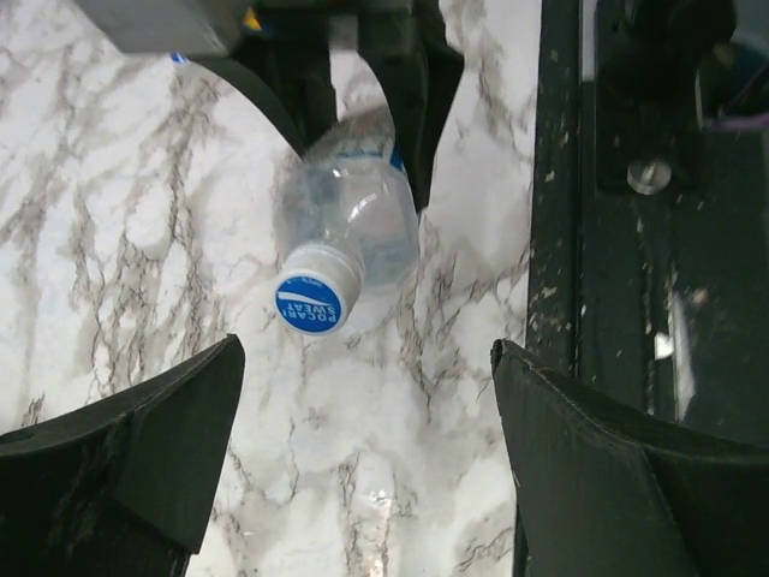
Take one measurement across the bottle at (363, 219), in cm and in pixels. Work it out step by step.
Physical size ≈ 6.3 cm
Edge pixels: (274, 221), (417, 219)
Size in the image = √((417 − 274)² + (221 − 219)²) = 143 px
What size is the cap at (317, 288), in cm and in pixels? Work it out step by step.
Physical size ≈ 3.4 cm
Edge pixels: (298, 331), (336, 247)
Size in the image = √((336 − 298)² + (331 − 247)²) = 92 px
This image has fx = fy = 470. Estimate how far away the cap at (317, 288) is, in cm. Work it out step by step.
Depth = focal length × physical size / size in the image = 470 × 3.4 / 92 = 17.4 cm
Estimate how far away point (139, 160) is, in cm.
45.3
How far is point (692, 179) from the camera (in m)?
0.345
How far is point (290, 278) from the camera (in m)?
0.168
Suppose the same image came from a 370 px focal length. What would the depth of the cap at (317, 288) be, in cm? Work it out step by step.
Depth = focal length × physical size / size in the image = 370 × 3.4 / 92 = 13.7 cm
